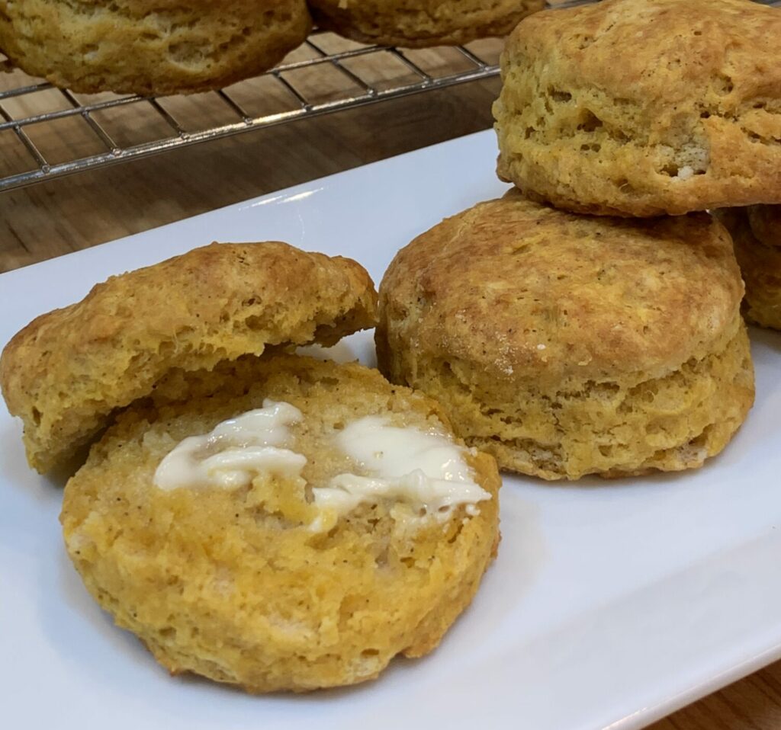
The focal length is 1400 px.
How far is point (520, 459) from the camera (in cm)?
24.2
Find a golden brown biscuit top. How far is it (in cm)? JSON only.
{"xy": [564, 289], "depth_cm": 23.8}
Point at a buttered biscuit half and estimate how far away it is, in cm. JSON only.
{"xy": [283, 523], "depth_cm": 21.7}
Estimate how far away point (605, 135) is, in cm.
24.5
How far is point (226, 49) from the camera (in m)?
0.320
